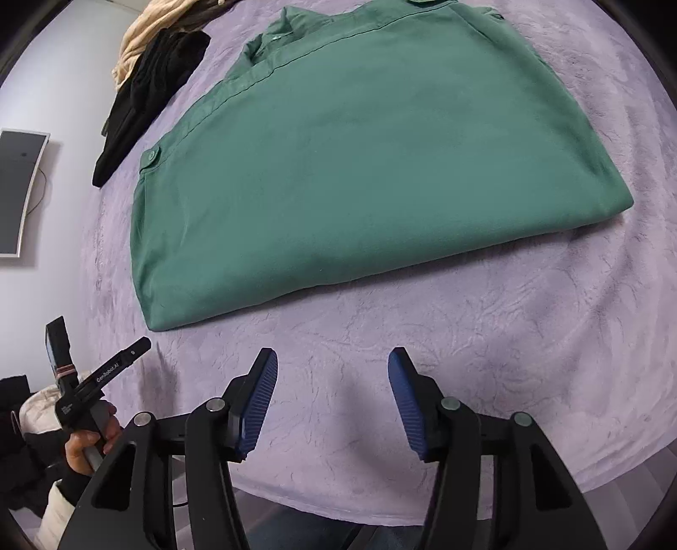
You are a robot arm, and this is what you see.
> Depth reading at the surface at column 326, row 338?
185 millimetres.
> Could you estimate how far the green garment at column 360, row 169 is from the camera?
159 millimetres.
> Is it the surface at column 276, row 433 or the surface at column 361, row 267 that's farther from the camera?
The surface at column 276, row 433.
> I'd like to know the distance between the surface at column 398, row 322 and the surface at column 276, row 433.
150 millimetres.
